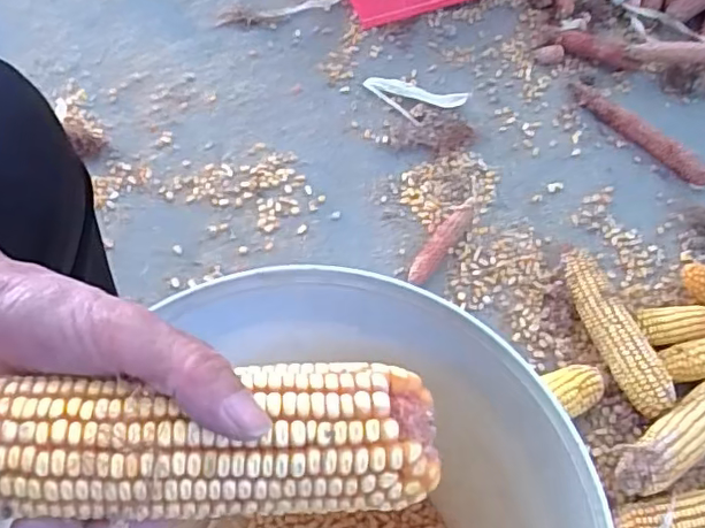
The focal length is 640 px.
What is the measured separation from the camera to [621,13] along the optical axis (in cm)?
96.4

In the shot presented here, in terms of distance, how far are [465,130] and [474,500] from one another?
0.518m

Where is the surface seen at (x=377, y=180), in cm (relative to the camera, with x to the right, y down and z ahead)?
(3.3, -10.8, 83.2)

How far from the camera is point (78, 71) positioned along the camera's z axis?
35.24 inches

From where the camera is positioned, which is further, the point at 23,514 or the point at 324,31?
the point at 324,31

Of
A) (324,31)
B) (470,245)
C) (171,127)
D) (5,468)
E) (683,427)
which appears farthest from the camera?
(324,31)

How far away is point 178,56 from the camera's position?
92.8cm

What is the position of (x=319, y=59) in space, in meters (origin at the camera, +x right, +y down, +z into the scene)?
(-0.048, -0.296, 0.935)

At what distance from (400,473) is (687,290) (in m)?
0.659

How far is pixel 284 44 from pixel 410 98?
0.209 metres

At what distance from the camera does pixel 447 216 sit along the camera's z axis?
0.799 m

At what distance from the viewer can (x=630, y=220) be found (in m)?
0.809

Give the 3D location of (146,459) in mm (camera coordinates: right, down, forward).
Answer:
(-65, 62, 206)

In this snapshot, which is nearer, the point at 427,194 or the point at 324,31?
the point at 427,194

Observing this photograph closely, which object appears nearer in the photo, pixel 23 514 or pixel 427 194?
pixel 23 514

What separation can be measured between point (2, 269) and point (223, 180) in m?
0.609

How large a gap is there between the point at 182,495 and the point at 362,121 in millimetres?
726

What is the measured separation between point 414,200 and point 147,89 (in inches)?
15.86

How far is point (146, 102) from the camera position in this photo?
2.900 ft

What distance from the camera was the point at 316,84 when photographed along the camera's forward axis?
2.998 ft

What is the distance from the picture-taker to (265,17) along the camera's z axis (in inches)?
38.20

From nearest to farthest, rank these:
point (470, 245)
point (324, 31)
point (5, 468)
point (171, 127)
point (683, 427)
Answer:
point (5, 468) → point (683, 427) → point (470, 245) → point (171, 127) → point (324, 31)

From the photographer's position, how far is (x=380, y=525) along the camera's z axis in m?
0.620
